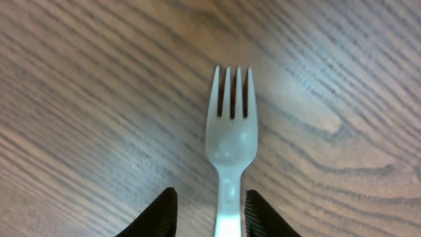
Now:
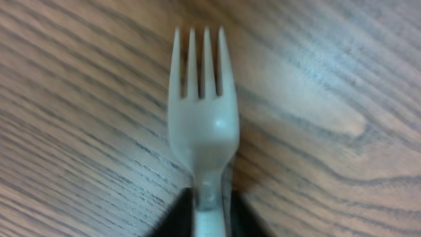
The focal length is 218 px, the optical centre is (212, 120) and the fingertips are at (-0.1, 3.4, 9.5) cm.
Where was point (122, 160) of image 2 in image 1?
[144, 137]
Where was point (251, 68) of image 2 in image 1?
[256, 73]
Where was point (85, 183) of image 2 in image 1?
[110, 154]
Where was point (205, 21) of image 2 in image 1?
[225, 34]
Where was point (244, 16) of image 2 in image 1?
[255, 32]
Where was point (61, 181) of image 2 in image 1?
[90, 151]
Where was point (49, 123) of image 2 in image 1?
[88, 102]
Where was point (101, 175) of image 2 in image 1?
[124, 149]
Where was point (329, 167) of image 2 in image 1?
[310, 156]
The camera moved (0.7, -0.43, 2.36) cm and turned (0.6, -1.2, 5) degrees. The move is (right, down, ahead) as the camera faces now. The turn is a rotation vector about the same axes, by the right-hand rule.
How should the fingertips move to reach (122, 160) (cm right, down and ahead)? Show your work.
Match in image 1: (144, 137)
Lens distortion: small
Without the rotation = (144, 137) rotated by (-0.6, 1.2, -5) degrees = (151, 145)
Disparity in x = 151 − 122 = 29 px
Pixels from centre = 151 − 212 = -61 px
Depth = (focal length × move right − pixels from centre × move ahead) / disparity = (218 × 0.7 − (-61) × 2.36) / 29 = (152.6 − (-143.96)) / 29 = 296.56 / 29 = 10.2 cm
Right of the camera = (x − centre x) × depth / focal length = (122 − 212) × 10.2 / 218 = -4.2 cm
Down from the camera = (y − centre y) × depth / focal length = (160 − 120) × 10.2 / 218 = 1.9 cm
From the fingertips = (right, down, depth) − fingertips = (-4.2, 1.9, 10.2) − (-0.1, 3.4, 9.5) = (-4.1, -1.5, 0.7) cm
Between the fingers? maybe
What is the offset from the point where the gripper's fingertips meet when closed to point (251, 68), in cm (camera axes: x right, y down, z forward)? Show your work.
Match in image 1: (256, 73)
Lens distortion: small
Without the rotation = (256, 73) rotated by (-0.6, 1.2, -5) degrees = (256, 71)
Disparity in x = 256 − 251 = 5 px, too small to triangulate
Depth ≈ 8.3 cm
Right of the camera = (x − centre x) × depth / focal length = (251 − 212) × 8.3 / 218 = 1.5 cm
Down from the camera = (y − centre y) × depth / focal length = (68 − 120) × 8.3 / 218 = -2.0 cm
From the fingertips = (right, down, depth) − fingertips = (1.5, -2.0, 8.3) − (-0.1, 3.4, 9.5) = (1.6, -5.4, -1.2) cm
Between the fingers? no
